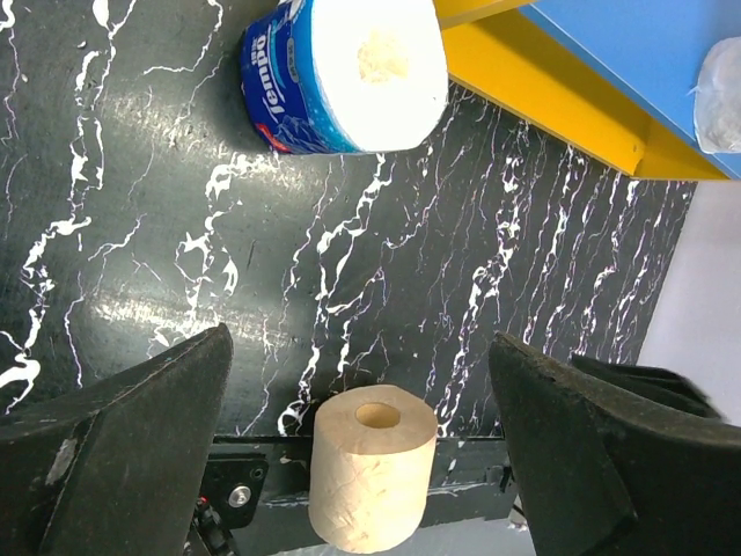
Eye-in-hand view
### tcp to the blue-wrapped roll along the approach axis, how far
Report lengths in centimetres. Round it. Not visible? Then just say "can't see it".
Along the tool axis, the blue-wrapped roll sits beyond the tool tip by 18 centimetres.

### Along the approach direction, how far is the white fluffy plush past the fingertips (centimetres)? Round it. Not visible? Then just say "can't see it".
can't see it

